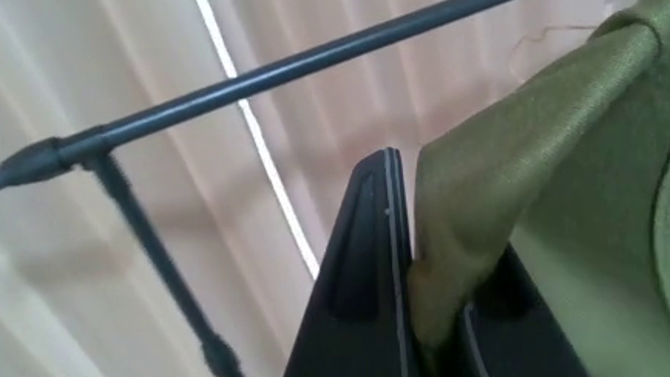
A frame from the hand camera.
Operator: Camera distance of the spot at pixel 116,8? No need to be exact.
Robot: Roughly 66 cm.
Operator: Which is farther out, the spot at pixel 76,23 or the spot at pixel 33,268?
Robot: The spot at pixel 33,268.
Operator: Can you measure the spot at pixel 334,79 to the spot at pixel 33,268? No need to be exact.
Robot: Roughly 55 cm.
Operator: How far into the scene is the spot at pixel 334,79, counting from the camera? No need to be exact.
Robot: Roughly 75 cm.
